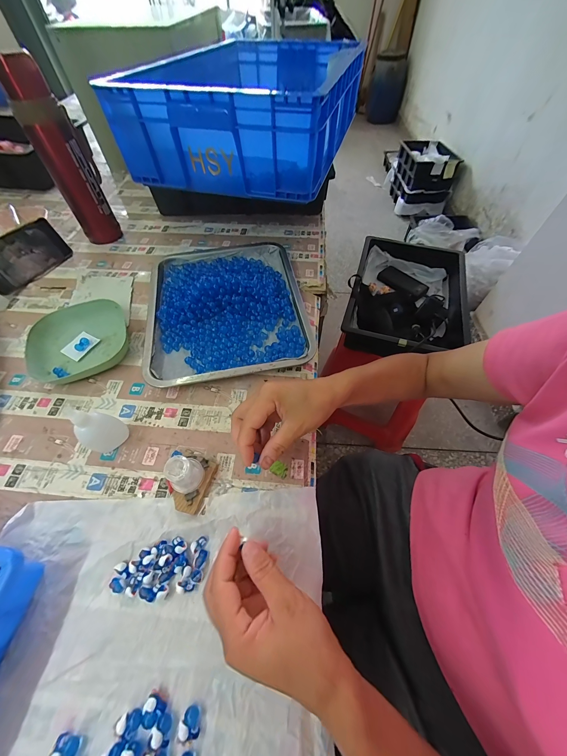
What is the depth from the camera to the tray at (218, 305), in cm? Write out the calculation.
Edges: (144, 340), (315, 341)
Real size across the view ≈ 30.4 cm
Apparent size = √((315 − 144)² + (341 − 340)²) = 171 px
Focal length ≈ 270 px
Distance = focal length × real size / apparent size = 270 × 30.4 / 171 = 48.0 cm
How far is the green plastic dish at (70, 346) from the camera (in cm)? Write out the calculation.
Edges: (25, 343), (128, 342)
Real size across the view ≈ 16.8 cm
Apparent size = √((128 − 25)² + (343 − 342)²) = 103 px
Distance = focal length × real size / apparent size = 270 × 16.8 / 103 = 44.0 cm
